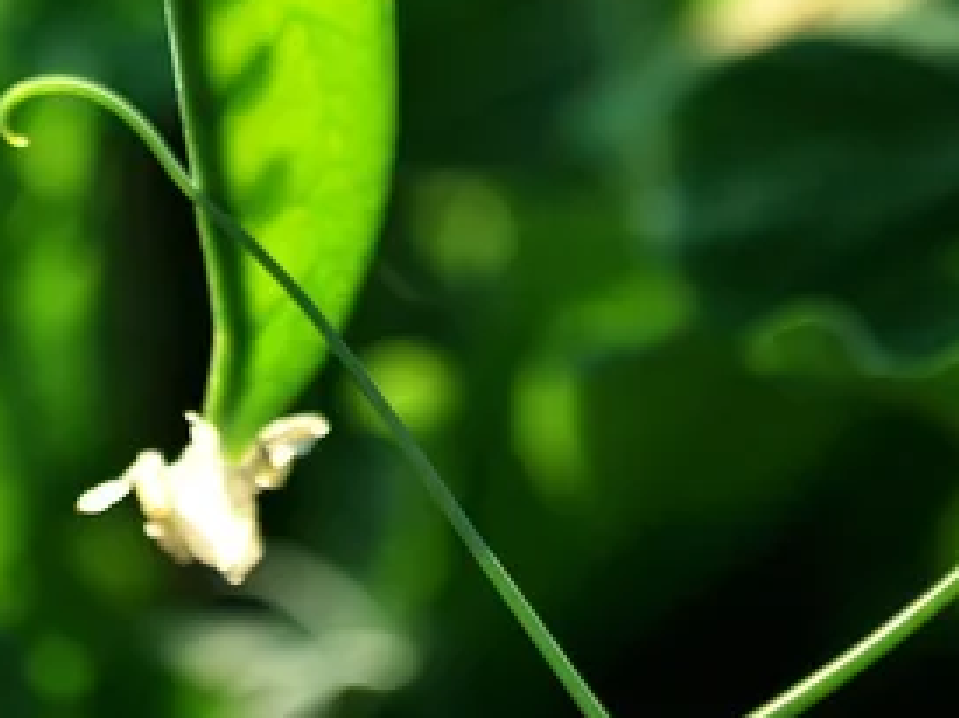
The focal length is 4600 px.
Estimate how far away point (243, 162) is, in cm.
25.7
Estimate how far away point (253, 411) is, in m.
0.259
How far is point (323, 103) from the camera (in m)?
0.257
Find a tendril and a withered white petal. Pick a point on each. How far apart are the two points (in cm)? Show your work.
Tendril: pixel (316, 320), depth ≈ 25.4 cm
Withered white petal: pixel (211, 492), depth ≈ 25.7 cm
Difference across the image ≈ 1.2 cm
Depth difference = 25.7 - 25.4 = 0.3 cm
Total distance = √(difference across the image² + depth difference²) = √(1.2² + 0.3²) = 1.2 cm
